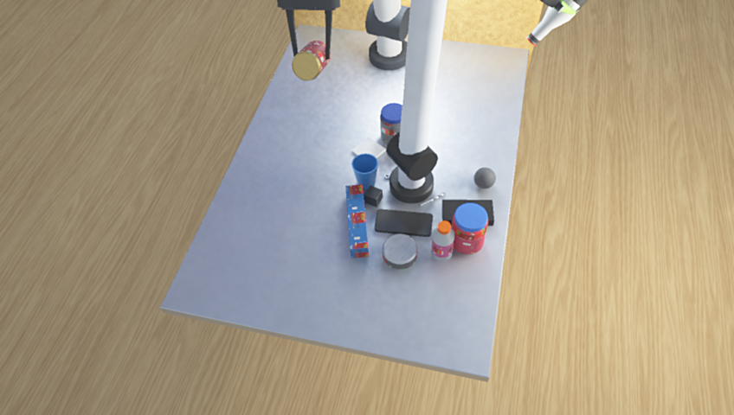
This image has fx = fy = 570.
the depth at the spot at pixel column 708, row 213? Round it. approx. 2.2 meters
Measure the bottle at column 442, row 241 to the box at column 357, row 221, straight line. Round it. approx. 0.2 meters
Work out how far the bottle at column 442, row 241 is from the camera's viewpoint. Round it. approx. 1.3 meters
